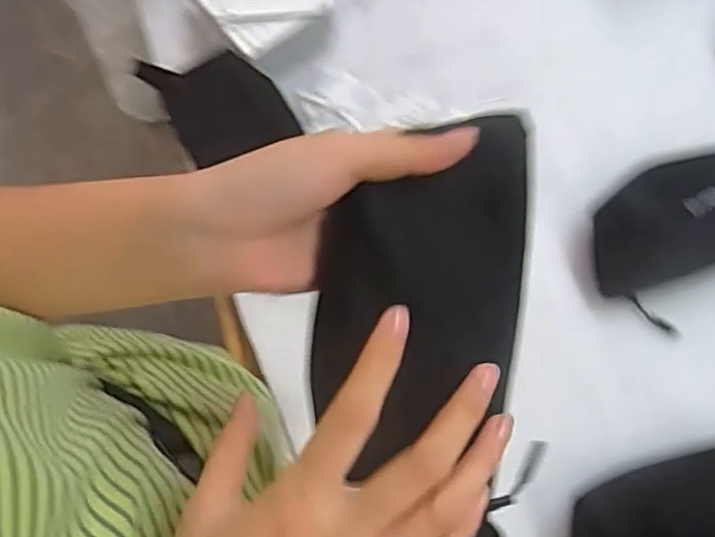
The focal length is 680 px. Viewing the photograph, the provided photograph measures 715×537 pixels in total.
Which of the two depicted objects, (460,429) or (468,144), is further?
(468,144)

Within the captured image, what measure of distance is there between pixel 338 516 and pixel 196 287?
0.124m

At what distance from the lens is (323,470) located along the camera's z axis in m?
0.243

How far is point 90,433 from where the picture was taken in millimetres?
305

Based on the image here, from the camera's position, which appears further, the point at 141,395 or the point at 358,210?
the point at 141,395

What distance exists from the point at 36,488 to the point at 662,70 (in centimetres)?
59.4

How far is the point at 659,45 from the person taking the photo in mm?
628

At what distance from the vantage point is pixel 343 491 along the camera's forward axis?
242 mm

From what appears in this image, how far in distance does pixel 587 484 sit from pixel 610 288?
16.3 cm

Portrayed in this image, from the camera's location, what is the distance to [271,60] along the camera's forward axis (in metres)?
0.637

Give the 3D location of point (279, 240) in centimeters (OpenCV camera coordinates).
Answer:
(-3.3, -1.1, 30.0)

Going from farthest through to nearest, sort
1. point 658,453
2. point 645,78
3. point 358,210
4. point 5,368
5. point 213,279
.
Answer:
point 645,78 > point 658,453 > point 358,210 > point 213,279 > point 5,368

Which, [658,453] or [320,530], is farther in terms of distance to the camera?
[658,453]

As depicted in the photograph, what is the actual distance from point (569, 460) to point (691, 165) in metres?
0.265

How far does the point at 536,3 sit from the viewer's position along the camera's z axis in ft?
2.159

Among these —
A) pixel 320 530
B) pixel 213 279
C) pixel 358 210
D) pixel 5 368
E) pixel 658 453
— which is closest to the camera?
pixel 320 530

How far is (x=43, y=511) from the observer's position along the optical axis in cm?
25.2

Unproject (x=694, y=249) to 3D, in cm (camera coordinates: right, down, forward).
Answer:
(27.8, -1.4, 55.1)

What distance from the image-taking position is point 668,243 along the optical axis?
1.823 feet

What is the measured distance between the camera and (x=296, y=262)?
0.309 m

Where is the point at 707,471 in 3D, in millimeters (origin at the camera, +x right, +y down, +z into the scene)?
(260, 151, 477)

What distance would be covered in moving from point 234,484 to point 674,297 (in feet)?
1.374

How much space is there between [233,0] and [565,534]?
545 millimetres
